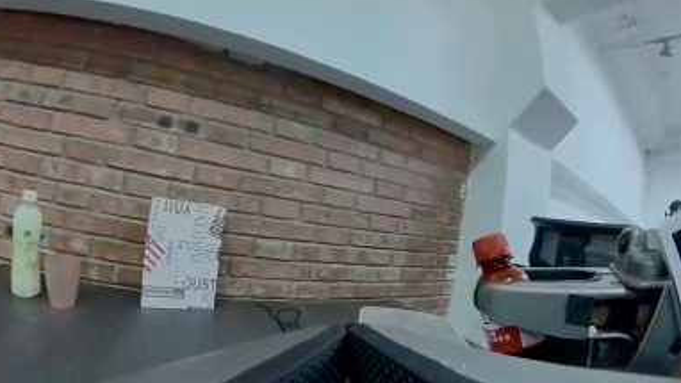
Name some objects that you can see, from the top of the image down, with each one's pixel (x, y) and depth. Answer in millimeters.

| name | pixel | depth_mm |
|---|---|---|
| white printed box | [182, 241] | 561 |
| black cable | [287, 317] | 648 |

